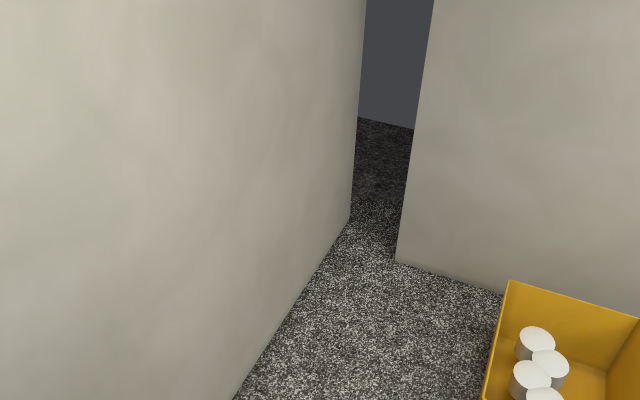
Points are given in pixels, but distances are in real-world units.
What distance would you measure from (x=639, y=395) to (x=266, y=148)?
1.353 meters

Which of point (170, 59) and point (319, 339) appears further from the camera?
point (319, 339)

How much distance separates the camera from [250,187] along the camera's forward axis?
60.78 inches

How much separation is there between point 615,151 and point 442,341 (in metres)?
0.932

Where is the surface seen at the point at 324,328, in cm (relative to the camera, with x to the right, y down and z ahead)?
(1.8, 51.3, 212.1)

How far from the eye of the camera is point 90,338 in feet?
3.472

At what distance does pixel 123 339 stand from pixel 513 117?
4.697ft

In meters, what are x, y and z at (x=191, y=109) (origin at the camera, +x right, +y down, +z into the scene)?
(-0.283, -0.199, 1.168)

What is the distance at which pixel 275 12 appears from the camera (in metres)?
1.402

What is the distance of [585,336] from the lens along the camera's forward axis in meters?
1.936

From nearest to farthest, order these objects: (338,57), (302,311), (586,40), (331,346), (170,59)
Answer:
(170,59) < (586,40) < (338,57) < (331,346) < (302,311)

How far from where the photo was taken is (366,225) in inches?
104.29

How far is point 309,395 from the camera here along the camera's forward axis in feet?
6.164

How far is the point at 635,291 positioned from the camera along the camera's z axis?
202.4 cm

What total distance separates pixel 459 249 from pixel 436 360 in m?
0.492

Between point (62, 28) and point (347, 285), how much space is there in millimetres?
1716

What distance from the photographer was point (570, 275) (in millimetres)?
2104

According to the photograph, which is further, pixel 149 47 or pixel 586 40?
pixel 586 40

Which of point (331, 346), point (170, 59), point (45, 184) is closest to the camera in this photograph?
point (45, 184)

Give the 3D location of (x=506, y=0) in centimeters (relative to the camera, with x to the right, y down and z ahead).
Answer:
(58.3, -62.4, 166.0)

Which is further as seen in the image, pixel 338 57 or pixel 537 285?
pixel 537 285

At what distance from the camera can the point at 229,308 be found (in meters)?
1.634

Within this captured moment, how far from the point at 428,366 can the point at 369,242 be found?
717 mm
